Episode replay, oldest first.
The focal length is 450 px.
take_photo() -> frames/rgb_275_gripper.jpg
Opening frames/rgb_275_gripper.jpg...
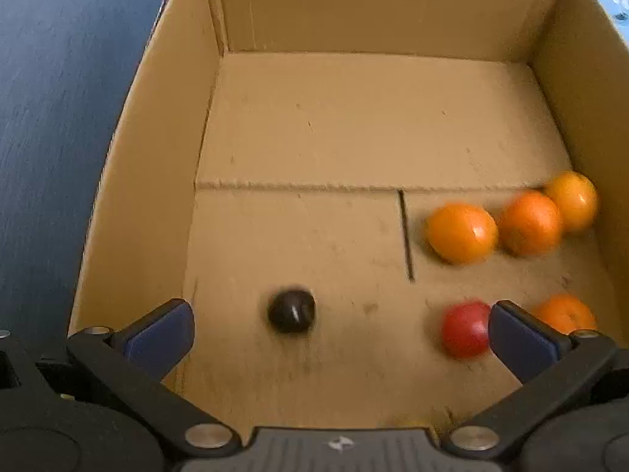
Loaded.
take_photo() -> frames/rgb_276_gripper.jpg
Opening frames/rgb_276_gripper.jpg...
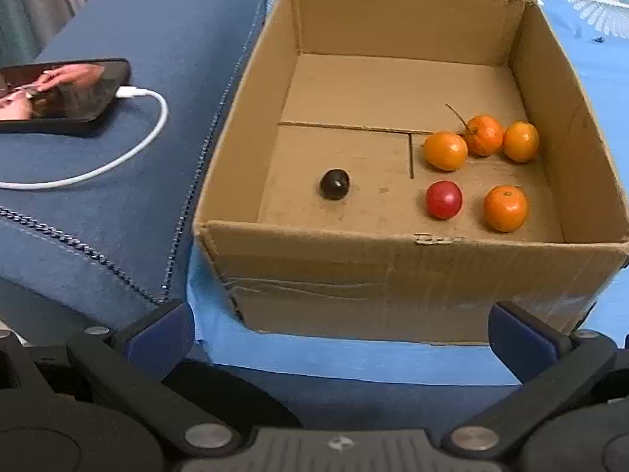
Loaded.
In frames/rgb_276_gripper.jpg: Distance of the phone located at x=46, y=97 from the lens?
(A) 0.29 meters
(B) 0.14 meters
A
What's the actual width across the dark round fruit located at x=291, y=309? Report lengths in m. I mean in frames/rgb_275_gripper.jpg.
0.03 meters.
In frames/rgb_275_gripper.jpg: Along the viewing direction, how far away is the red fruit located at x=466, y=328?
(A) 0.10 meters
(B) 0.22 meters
B
